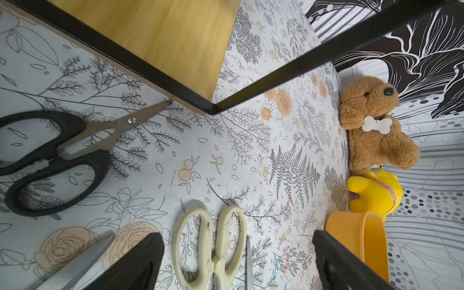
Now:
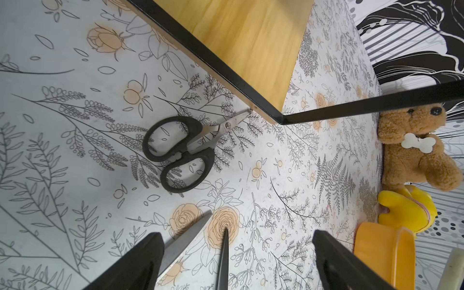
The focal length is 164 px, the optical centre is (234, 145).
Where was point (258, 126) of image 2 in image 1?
[183, 119]
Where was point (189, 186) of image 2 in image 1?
[66, 204]
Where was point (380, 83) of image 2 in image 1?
[338, 70]
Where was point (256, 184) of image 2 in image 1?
[186, 189]
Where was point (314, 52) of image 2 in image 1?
[255, 37]
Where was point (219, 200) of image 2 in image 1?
[126, 215]
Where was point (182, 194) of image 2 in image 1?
[57, 216]
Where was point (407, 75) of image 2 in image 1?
[360, 60]
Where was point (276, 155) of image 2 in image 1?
[213, 152]
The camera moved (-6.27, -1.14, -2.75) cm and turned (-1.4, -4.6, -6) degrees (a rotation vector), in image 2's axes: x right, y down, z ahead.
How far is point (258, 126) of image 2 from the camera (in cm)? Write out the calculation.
Same point in image 1: (183, 119)
Lens distortion: small
Corrected for the turn = (183, 119) rotated by (1.4, 4.6, 6) degrees = (200, 111)
Disparity in x = 200 − 258 = -58 px
Pixels from centre = 200 − 234 = -34 px
Depth = (focal length × move right − pixels from centre × move ahead) / disparity = (164 × (-6.27) − (-34) × (-2.75)) / (-58) = (-1028.28 − 93.5) / (-58) = -1121.78 / (-58) = 19.3 cm
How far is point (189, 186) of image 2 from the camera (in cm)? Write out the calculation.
Same point in image 1: (66, 204)
Lens distortion: small
Corrected for the turn = (66, 204) rotated by (1.4, 4.6, 6) degrees = (88, 180)
Disparity in x = 88 − 189 = -101 px
Pixels from centre = 88 − 234 = -146 px
Depth = (focal length × move right − pixels from centre × move ahead) / disparity = (164 × (-6.27) − (-146) × (-2.75)) / (-101) = (-1028.28 − 401.5) / (-101) = -1429.78 / (-101) = 14.2 cm
